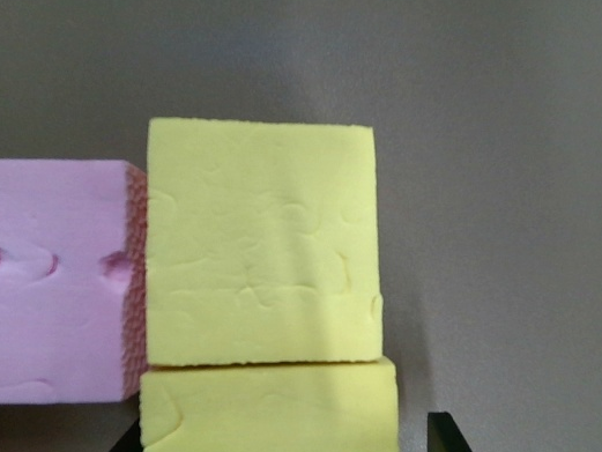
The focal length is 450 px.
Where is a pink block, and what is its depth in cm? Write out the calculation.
Pixel: (50, 232)
Edges: (50, 161), (50, 402)
Size in pixels = 402 - 161 = 241 px
Physical size: about 5.8 cm
Depth = focal length * physical size / size in pixels = 450 * 5.8 / 241 = 10.8 cm
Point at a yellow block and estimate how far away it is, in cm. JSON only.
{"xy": [260, 449], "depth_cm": 10.9}
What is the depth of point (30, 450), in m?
0.159
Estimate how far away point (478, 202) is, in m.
0.179
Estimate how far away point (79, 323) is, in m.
0.107
